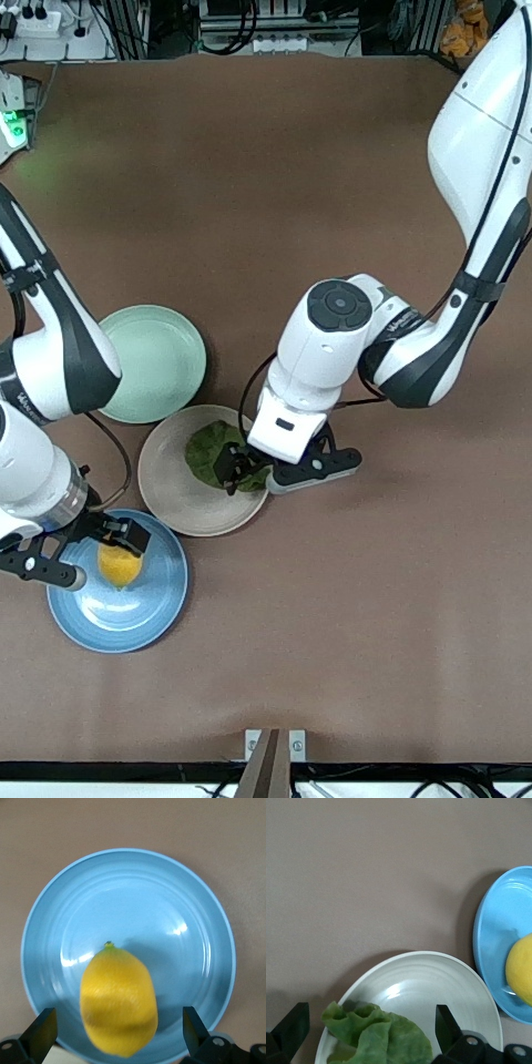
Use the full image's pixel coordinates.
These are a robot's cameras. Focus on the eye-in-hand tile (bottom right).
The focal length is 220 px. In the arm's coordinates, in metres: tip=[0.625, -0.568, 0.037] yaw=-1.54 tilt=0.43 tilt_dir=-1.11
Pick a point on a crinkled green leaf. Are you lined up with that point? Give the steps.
Crinkled green leaf: pixel (376, 1036)
Going straight down, the gripper lands at: (366, 1009)
Error right in the image: about 0.005 m
Error up in the image: about -0.019 m
Image right, in the arm's axes = (cos(yaw), sin(yaw)) = (cos(-1.54), sin(-1.54)) = (0.031, -1.000)
Image up, in the arm's axes = (-sin(yaw), cos(yaw)) = (1.000, 0.031)
Move = error right * image right + error up * image up = 0.005 * (0.031, -1.000) + (-0.019) * (1.000, 0.031) = (-0.019, -0.006) m
New position = tip + move = (0.625, -0.568) + (-0.019, -0.006) = (0.606, -0.574) m
Distance to move = sqrt((-0.019)^2 + (-0.006)^2) = 0.01992 m
Lined up (within 0.02 m)? 0.01992 < 0.02, so yes
